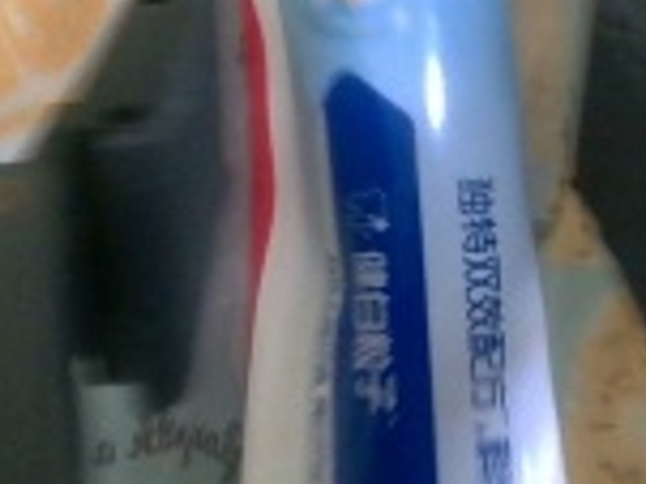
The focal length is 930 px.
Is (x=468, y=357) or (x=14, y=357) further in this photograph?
(x=468, y=357)

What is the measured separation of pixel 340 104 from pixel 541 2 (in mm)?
56

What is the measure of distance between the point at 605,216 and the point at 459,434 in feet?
0.108

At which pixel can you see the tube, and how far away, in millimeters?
(378,160), 93 millimeters

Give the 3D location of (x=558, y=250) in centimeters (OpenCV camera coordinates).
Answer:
(3.3, 0.1, 12.9)

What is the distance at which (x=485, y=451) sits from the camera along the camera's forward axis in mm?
93

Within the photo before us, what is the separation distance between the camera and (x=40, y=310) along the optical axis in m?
0.068

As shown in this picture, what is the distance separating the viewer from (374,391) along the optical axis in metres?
0.093

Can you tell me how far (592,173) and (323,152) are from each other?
0.037 metres

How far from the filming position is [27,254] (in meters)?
0.073

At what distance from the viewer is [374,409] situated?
0.305 ft

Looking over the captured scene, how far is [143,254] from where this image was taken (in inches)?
3.44

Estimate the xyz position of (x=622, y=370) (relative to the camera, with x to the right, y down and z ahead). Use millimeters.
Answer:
(43, 18, 134)

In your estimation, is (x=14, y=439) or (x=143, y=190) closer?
(x=14, y=439)

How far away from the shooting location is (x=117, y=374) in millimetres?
92

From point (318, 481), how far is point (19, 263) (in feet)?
0.128

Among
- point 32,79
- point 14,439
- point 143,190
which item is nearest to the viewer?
point 14,439

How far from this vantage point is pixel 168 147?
0.278ft
